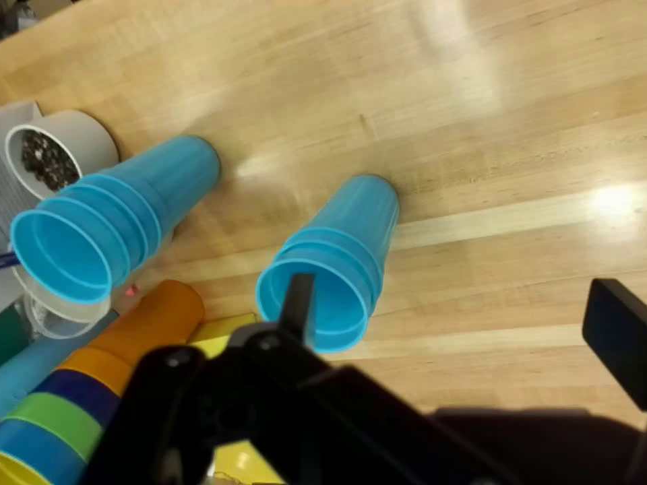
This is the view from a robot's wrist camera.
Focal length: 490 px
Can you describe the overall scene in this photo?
A black gripper is reaching over a light wooden surface with stacks of plastic cups on it. Two of the stacks are light blue, and a multicoloured stack lies at the lower left. A white container holding small dark bits sits near the left edge.

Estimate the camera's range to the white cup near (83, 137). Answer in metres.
Somewhere near 0.471 m.

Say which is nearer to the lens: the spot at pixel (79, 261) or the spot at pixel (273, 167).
Closer: the spot at pixel (79, 261)

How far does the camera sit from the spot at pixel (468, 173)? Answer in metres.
The camera is 0.393 m from the spot at pixel (468, 173).

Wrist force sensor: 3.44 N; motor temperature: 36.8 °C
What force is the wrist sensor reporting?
The wrist force sensor reads 3.44 N.

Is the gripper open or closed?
The gripper is open.

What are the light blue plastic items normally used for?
Holding drinks

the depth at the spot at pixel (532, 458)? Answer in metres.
About 0.081 m from the camera.

